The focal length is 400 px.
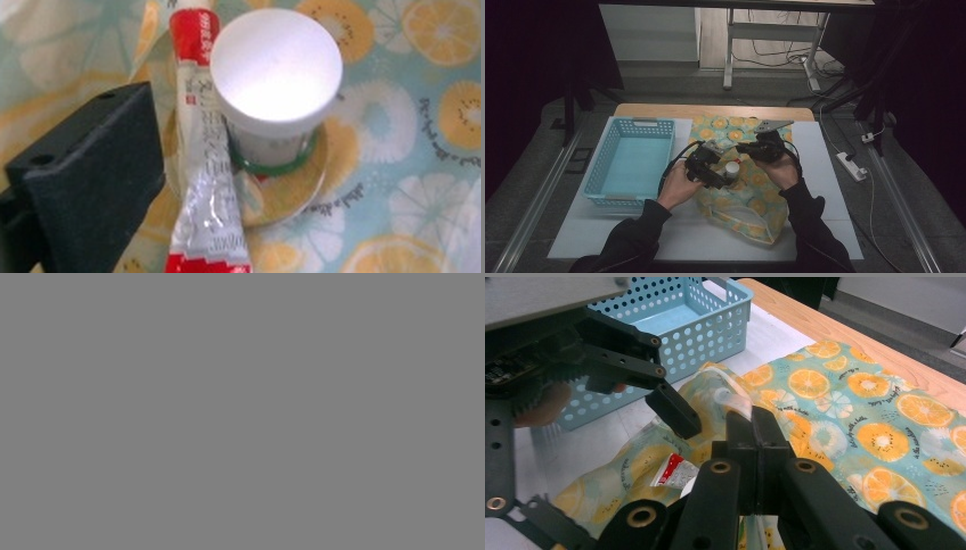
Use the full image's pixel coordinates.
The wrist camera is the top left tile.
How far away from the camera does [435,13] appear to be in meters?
0.222

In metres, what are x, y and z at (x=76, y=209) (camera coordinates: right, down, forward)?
(-0.027, 0.012, 0.071)

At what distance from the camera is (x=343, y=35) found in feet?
0.718

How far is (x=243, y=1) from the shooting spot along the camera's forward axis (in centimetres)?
22.8

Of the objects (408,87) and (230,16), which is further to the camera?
(230,16)

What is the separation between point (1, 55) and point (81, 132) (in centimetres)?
2.4

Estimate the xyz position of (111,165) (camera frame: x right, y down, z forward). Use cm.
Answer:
(-2.4, 0.5, 8.1)

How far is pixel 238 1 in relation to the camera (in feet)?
0.747

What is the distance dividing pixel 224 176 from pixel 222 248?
0.025 m

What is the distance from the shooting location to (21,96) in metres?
0.090

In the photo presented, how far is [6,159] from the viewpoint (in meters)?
0.083

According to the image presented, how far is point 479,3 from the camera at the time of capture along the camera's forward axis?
21.5cm

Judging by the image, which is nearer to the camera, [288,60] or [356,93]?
[288,60]

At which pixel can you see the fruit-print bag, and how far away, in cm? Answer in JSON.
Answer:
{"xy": [425, 198], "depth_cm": 17.8}

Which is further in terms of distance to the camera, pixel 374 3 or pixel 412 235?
pixel 374 3

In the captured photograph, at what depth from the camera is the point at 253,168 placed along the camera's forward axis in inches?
6.31

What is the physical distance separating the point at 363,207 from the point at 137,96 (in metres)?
0.127

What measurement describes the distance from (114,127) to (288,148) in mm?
73
